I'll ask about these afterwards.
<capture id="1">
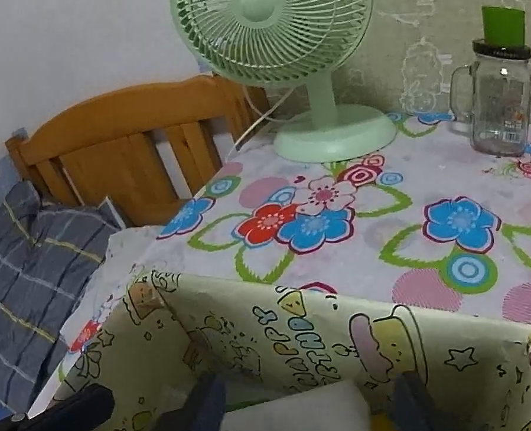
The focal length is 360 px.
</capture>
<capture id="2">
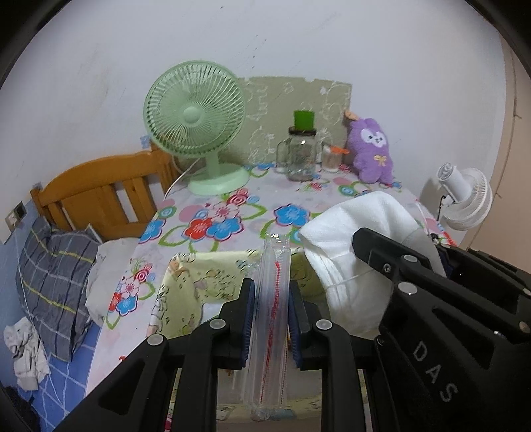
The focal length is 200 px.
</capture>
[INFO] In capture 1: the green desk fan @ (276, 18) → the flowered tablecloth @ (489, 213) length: 28.1 cm
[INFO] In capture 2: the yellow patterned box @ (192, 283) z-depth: 21.8 cm
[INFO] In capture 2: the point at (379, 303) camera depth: 10.7 cm
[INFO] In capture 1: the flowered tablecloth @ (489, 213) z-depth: 30.0 cm
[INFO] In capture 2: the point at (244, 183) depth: 53.3 cm
